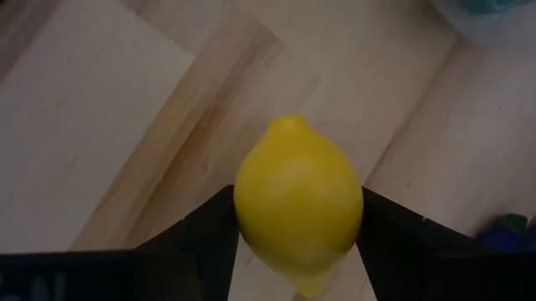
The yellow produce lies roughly thirty-one millimetres from the fingertips.
